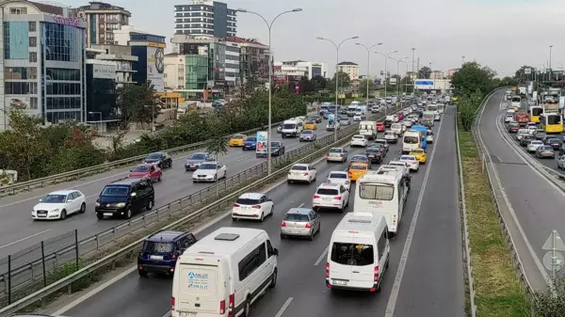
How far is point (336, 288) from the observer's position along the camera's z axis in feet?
59.1

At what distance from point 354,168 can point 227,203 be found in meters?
12.0

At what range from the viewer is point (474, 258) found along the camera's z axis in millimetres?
22062

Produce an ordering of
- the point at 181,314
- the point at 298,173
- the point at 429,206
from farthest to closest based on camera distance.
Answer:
the point at 298,173, the point at 429,206, the point at 181,314

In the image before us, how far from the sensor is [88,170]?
147 feet

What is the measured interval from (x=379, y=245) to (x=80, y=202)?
18.3 m

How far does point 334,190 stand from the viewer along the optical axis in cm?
3188

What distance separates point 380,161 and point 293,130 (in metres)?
26.5

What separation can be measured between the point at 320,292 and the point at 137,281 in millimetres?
5559

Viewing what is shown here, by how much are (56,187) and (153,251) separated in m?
22.4

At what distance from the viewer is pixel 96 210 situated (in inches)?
1187

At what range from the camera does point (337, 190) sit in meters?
31.9

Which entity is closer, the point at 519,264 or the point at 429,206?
the point at 519,264

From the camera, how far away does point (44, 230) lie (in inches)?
1080

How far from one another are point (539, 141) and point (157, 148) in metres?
39.0

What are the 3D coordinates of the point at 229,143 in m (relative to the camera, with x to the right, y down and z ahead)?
(-5.59, -1.58, 68.00)

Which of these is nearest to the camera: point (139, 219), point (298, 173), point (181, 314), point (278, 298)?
point (181, 314)

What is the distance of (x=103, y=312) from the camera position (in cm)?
1656

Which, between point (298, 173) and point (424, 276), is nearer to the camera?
point (424, 276)

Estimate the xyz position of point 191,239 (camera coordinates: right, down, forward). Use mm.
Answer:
(-2927, 2609, 20859)

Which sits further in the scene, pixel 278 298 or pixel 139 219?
pixel 139 219

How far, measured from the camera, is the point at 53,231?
1072 inches

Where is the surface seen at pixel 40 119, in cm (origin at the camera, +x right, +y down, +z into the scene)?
(-2135, -341, 5725)
